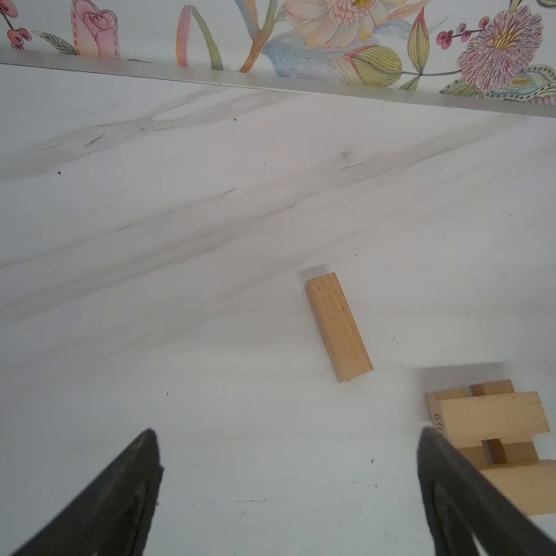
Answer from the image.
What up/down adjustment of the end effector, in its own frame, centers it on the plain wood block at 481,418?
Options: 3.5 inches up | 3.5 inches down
3.5 inches down
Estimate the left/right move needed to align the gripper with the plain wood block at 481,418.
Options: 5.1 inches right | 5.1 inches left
5.1 inches right
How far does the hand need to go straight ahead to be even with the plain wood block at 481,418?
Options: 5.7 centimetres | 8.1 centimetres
8.1 centimetres
